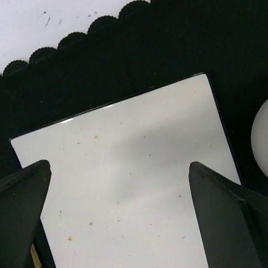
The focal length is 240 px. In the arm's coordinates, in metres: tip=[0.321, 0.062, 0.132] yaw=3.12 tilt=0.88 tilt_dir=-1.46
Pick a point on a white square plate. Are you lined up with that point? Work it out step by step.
White square plate: at (128, 181)
Where the gripper would land if lowered straight down: (138, 154)
Gap right in the picture ≈ -0.010 m
Gap up in the picture ≈ -0.028 m
Picture right, in the arm's axes = (cos(yaw), sin(yaw)) = (cos(3.12), sin(3.12)) = (-1.000, 0.022)
Picture up, in the arm's axes = (-sin(yaw), cos(yaw)) = (-0.022, -1.000)
Move = gap right · picture right + gap up · picture up = -0.010 · (-1.000, 0.022) + (-0.028) · (-0.022, -1.000) = (0.011, 0.028) m
New position = tip + move = (0.321, 0.062) + (0.011, 0.028) = (0.332, 0.090) m
Distance to move = √(0.011² + 0.028²) = 0.030 m
Lined up (within 0.02 m)? 0.030 ≥ 0.02, so no
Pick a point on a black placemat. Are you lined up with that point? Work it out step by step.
Black placemat: at (109, 63)
Where the gripper would land if lowered straight down: (138, 154)
Gap right in the picture ≈ -0.032 m
Gap up in the picture ≈ 0.096 m
Picture right, in the arm's axes = (cos(yaw), sin(yaw)) = (cos(3.12), sin(3.12)) = (-1.000, 0.022)
Picture up, in the arm's axes = (-sin(yaw), cos(yaw)) = (-0.022, -1.000)
Move = gap right · picture right + gap up · picture up = -0.032 · (-1.000, 0.022) + 0.096 · (-0.022, -1.000) = (0.030, -0.097) m
New position = tip + move = (0.321, 0.062) + (0.030, -0.097) = (0.351, -0.035) m
Distance to move = √(0.030² + (-0.097)²) = 0.102 m
Lined up (within 0.02 m)? 0.102 ≥ 0.02, so no
